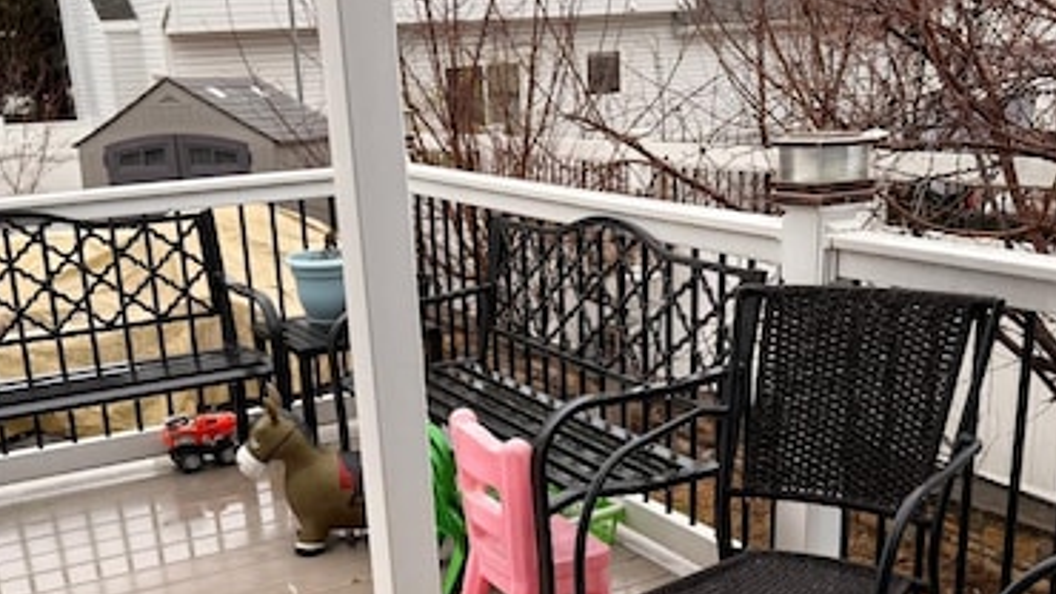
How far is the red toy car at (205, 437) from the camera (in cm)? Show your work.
Edge pixels: (162, 440), (239, 440)
True size ≈ 26.2 cm
Size in the image = 239 - 162 = 77 px
Focal length ≈ 1290 px
Depth = focal length · true size / size in the image = 1290 · 26.2 / 77 = 438.9 cm
